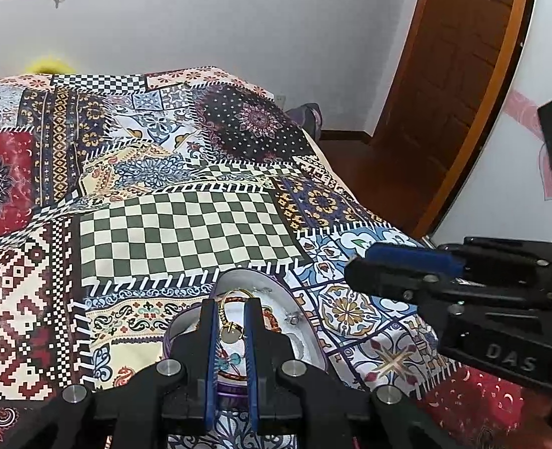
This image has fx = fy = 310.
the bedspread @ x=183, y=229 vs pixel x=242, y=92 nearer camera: The bedspread @ x=183, y=229
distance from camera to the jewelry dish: 19 cm
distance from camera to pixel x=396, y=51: 178 cm
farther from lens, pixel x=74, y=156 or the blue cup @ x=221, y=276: No blue cup visible
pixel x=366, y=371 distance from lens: 21 cm
